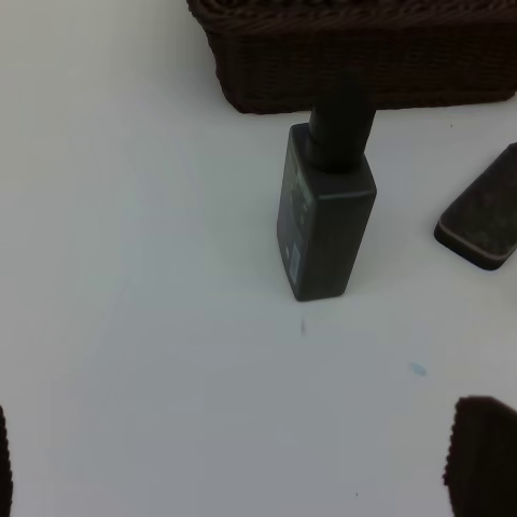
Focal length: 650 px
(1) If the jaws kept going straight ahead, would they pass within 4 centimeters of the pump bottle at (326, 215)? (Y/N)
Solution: N.
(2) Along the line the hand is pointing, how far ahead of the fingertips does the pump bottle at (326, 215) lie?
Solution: Close to 224 millimeters.
